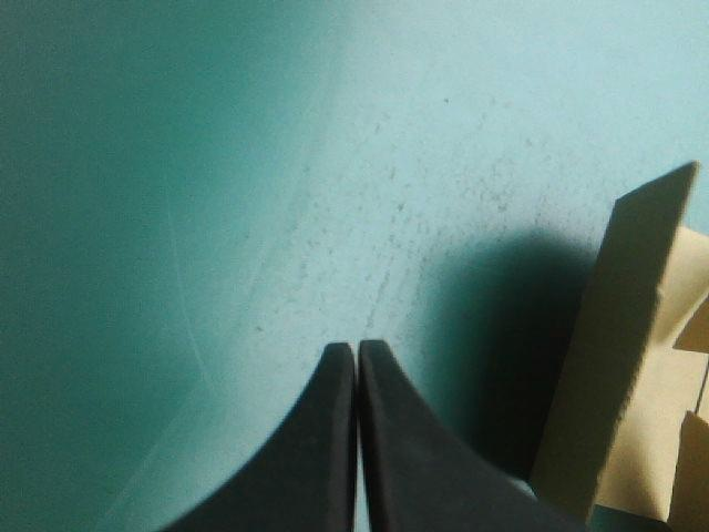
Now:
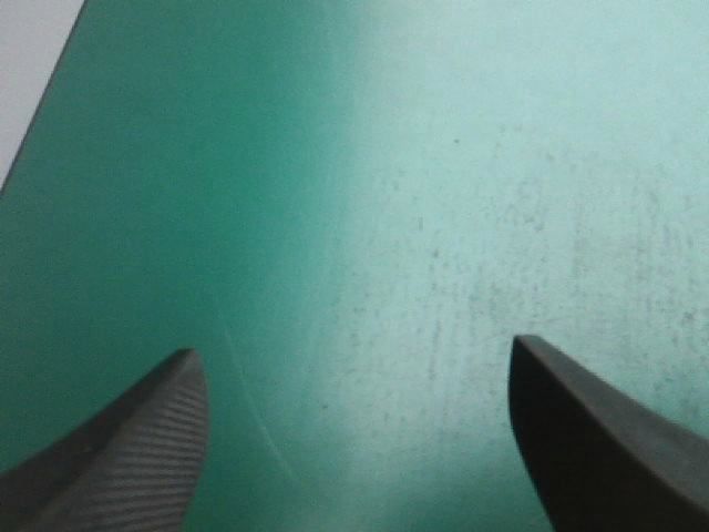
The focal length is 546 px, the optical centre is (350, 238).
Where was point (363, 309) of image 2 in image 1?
[318, 244]
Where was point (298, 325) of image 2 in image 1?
[249, 243]
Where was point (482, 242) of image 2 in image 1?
[447, 207]
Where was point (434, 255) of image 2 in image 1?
[399, 208]
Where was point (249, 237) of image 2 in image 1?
[217, 141]
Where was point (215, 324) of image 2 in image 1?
[162, 221]
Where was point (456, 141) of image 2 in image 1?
[447, 101]
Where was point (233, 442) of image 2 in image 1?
[155, 344]
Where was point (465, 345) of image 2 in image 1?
[408, 301]
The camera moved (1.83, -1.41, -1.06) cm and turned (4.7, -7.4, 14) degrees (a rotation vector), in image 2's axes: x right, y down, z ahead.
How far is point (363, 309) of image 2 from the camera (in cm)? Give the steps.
Match in image 1: (318, 244)
Lens distortion: small
With the camera's turn undone = (318, 244) rotated by (-4.7, 7.4, -14) degrees = (396, 288)
Parallax in x = 396 - 363 = 33 px
Pixels from centre = 396 - 350 = 46 px
Depth = (focal length * move right - pixels from centre * move ahead) / parallax = (546 * 1.83 - 46 * (-1.06)) / 33 = (999.18 - (-48.76)) / 33 = 1047.94 / 33 = 31.8 cm
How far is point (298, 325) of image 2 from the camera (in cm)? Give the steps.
Match in image 1: (249, 243)
Lens distortion: small
With the camera's turn undone = (249, 243) rotated by (-4.7, 7.4, -14) degrees = (329, 303)
Parallax in x = 329 - 298 = 31 px
Pixels from centre = 329 - 350 = -21 px
Depth = (focal length * move right - pixels from centre * move ahead) / parallax = (546 * 1.83 - (-21) * (-1.06)) / 31 = (999.18 - 22.26) / 31 = 976.92 / 31 = 31.5 cm
